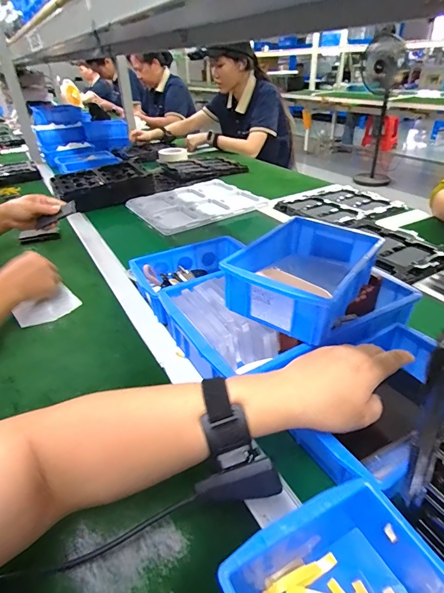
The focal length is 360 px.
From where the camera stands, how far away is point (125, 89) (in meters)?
1.733

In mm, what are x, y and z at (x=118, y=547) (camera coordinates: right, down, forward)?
(-88, 212, 303)

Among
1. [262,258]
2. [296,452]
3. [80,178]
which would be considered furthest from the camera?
[80,178]

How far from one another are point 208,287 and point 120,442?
27.1 centimetres

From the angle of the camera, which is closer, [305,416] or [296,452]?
[305,416]

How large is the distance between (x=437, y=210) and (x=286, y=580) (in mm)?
882

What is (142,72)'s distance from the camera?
2.494m

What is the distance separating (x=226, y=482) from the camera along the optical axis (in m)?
0.289

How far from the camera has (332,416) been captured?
0.293 m

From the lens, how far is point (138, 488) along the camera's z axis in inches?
11.37

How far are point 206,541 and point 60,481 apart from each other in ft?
0.435

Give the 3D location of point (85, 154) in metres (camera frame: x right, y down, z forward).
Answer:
(-0.584, -0.603, 1.528)

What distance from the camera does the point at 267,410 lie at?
28.6 cm

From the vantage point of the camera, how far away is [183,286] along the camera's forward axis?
0.505 metres

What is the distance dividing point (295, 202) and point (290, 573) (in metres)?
0.883

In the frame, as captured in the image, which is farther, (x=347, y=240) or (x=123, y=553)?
(x=347, y=240)

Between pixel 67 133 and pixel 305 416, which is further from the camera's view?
pixel 67 133

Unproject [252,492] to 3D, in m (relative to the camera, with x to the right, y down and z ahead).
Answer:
(0.025, 0.159, 0.290)

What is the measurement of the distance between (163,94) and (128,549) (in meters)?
2.719

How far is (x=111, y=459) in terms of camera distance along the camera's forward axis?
0.271 metres

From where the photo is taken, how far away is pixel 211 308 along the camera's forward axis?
474 mm

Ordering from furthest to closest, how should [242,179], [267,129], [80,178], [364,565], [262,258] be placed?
1. [267,129]
2. [242,179]
3. [80,178]
4. [262,258]
5. [364,565]

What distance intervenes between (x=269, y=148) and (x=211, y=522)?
1658 millimetres
